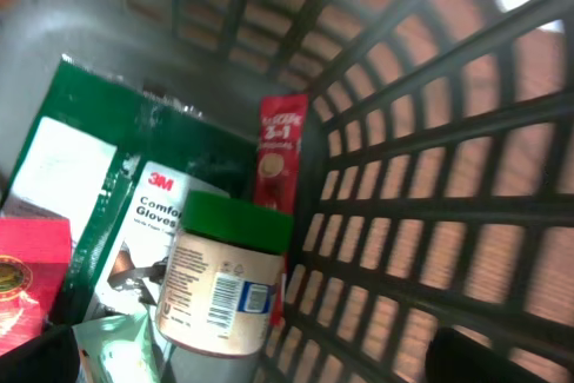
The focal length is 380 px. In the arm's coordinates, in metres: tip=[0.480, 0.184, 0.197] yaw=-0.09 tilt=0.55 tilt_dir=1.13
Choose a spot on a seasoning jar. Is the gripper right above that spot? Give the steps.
Seasoning jar: pixel (232, 240)
Going straight down, the gripper lands at: (207, 288)
Error right in the picture ≈ 0.013 m
Error up in the picture ≈ 0.024 m
Picture right, in the arm's axes = (cos(yaw), sin(yaw)) = (cos(-0.09), sin(-0.09)) = (0.996, -0.090)
Picture up, in the arm's axes = (-sin(yaw), cos(yaw)) = (0.090, 0.996)
Move = error right × picture right + error up × picture up = 0.013 × (0.996, -0.090) + 0.024 × (0.090, 0.996) = (0.015, 0.023) m
New position = tip + move = (0.480, 0.184) + (0.015, 0.023) = (0.495, 0.207) m
Length of the move = √(0.015² + 0.023²) = 0.027 m
Lined up (within 0.02 m)? 0.027 ≥ 0.02, so no
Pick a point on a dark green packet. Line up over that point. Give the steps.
Dark green packet: pixel (154, 133)
Going straight down, the gripper lands at: (207, 288)
Error right in the picture ≈ -0.031 m
Error up in the picture ≈ 0.094 m
Picture right, in the arm's axes = (cos(yaw), sin(yaw)) = (cos(-0.09), sin(-0.09)) = (0.996, -0.090)
Picture up, in the arm's axes = (-sin(yaw), cos(yaw)) = (0.090, 0.996)
Move = error right × picture right + error up × picture up = -0.031 × (0.996, -0.090) + 0.094 × (0.090, 0.996) = (-0.022, 0.096) m
New position = tip + move = (0.480, 0.184) + (-0.022, 0.096) = (0.458, 0.280) m
Length of the move = √((-0.022)² + 0.096²) = 0.098 m
Already lined up (within 0.02 m)? 0.098 ≥ 0.02, so no
